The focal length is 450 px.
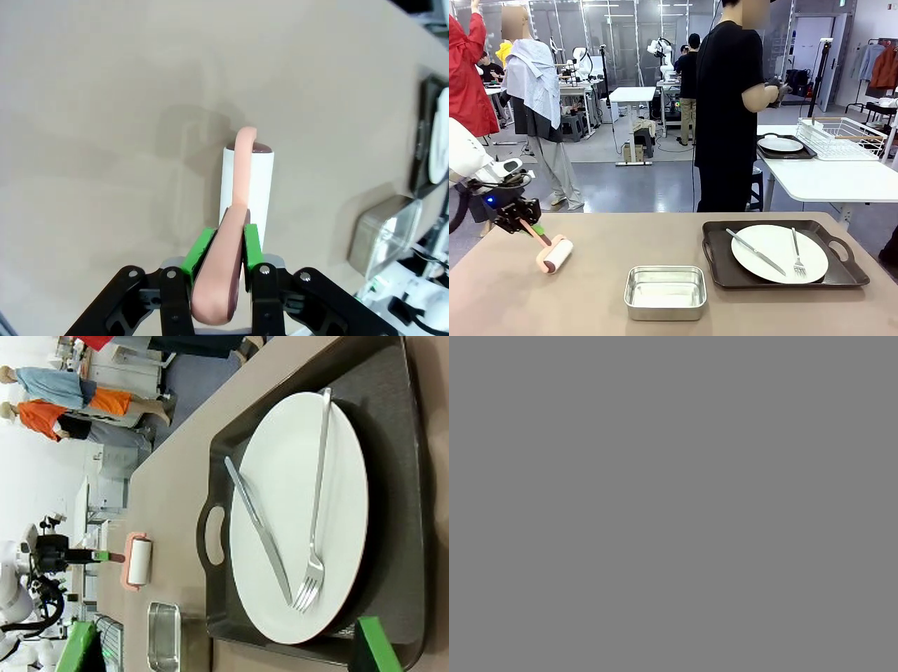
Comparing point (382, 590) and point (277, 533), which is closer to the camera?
point (382, 590)

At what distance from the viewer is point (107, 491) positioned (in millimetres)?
4523

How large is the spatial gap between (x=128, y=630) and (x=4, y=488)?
12.274 ft

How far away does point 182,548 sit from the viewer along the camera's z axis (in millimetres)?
829

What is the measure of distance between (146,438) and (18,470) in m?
1.428

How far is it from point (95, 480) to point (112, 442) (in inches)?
17.37

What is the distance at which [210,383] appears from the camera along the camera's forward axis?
3261mm

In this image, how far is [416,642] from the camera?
0.302 metres

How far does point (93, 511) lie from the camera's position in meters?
4.244

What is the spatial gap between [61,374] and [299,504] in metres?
4.005

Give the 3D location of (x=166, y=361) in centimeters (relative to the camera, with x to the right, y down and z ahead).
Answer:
(-57.1, -140.2, 425.2)

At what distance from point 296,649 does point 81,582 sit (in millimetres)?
3982

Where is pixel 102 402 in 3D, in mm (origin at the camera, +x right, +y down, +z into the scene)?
(-1160, -964, 4088)

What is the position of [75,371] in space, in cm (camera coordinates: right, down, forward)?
(-152.0, -134.7, 426.4)

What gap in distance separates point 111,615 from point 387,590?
89.11 inches

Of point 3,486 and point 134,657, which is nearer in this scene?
point 134,657

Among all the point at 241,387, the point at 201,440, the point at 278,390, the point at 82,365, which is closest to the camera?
the point at 278,390

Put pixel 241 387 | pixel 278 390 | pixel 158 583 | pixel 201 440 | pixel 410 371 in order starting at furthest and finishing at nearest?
pixel 158 583 → pixel 201 440 → pixel 241 387 → pixel 278 390 → pixel 410 371

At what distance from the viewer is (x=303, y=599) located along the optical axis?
43.3 centimetres

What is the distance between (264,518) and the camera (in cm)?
52.4

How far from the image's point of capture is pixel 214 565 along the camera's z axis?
63.4 centimetres

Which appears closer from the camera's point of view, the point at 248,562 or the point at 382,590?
the point at 382,590

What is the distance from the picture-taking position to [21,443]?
4.429m
